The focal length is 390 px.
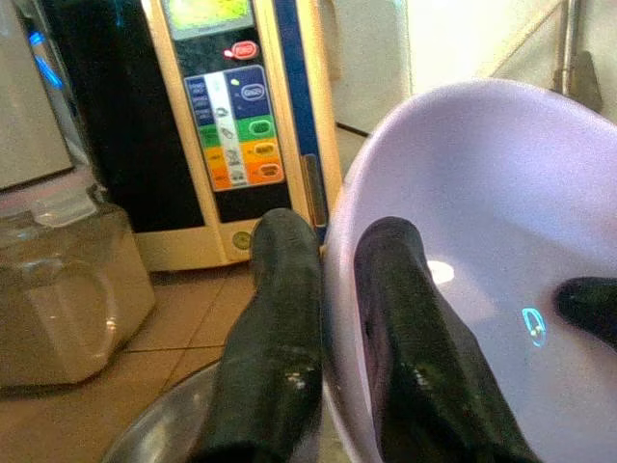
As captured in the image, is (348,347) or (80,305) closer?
(348,347)

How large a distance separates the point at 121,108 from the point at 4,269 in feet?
0.54

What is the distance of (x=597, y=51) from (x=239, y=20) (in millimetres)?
415

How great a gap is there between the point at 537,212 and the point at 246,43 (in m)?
0.25

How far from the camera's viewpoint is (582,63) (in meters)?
0.39

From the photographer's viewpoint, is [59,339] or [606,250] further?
[59,339]

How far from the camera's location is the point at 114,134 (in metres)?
0.34

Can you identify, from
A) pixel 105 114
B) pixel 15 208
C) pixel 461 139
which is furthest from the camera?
pixel 105 114

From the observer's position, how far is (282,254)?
0.09m

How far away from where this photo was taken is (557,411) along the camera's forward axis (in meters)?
0.15

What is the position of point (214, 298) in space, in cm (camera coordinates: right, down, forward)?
(-9.0, 6.1, 36.5)

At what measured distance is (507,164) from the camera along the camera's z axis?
159 millimetres

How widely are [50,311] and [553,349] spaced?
0.29m

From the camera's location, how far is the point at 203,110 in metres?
0.33

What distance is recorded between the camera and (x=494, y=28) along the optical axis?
43.9 cm

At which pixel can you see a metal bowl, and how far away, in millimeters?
(164,428), 198 millimeters

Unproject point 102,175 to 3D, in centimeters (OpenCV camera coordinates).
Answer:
(-19.4, -5.5, 36.2)

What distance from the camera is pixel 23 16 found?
0.876ft
